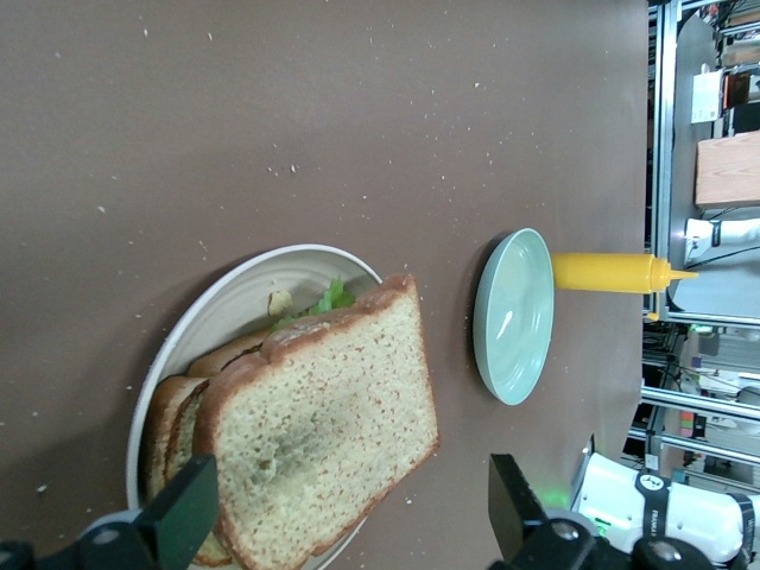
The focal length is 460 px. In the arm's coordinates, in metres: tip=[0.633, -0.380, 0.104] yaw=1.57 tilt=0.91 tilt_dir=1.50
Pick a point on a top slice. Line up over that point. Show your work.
Top slice: at (315, 429)
Where the gripper would land: (263, 427)
Offset right in the image: about 0.026 m
Offset up in the image: about -0.010 m
Image right, in the arm's axes = (cos(yaw), sin(yaw)) = (cos(1.57), sin(1.57)) = (0.001, 1.000)
Image up, in the arm's axes = (-sin(yaw), cos(yaw)) = (-1.000, 0.001)
Move = offset right * image right + offset up * image up = 0.026 * (0.001, 1.000) + (-0.010) * (-1.000, 0.001) = (0.010, 0.026) m
New position = tip + move = (0.633, -0.380) + (0.010, 0.026) = (0.643, -0.354) m
Length of the move = sqrt(0.010^2 + 0.026^2) = 0.028 m
Lined up before the move (within 0.02 m)? 0.028 >= 0.02, so no
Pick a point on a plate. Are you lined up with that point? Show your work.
Plate: at (227, 311)
Where the gripper would land: (263, 427)
Offset right in the image: about 0.020 m (as if seen from straight overhead; perspective puts the point's pixel left of the landing spot)
Offset up in the image: about 0.041 m
Image right, in the arm's axes = (cos(yaw), sin(yaw)) = (cos(1.57), sin(1.57)) = (0.001, 1.000)
Image up, in the arm's axes = (-sin(yaw), cos(yaw)) = (-1.000, 0.001)
Move = offset right * image right + offset up * image up = 0.020 * (0.001, 1.000) + 0.041 * (-1.000, 0.001) = (-0.041, 0.020) m
New position = tip + move = (0.633, -0.380) + (-0.041, 0.020) = (0.592, -0.360) m
Length of the move = sqrt((-0.041)^2 + 0.020^2) = 0.046 m
Lined up (within 0.02 m)? 0.046 >= 0.02, so no
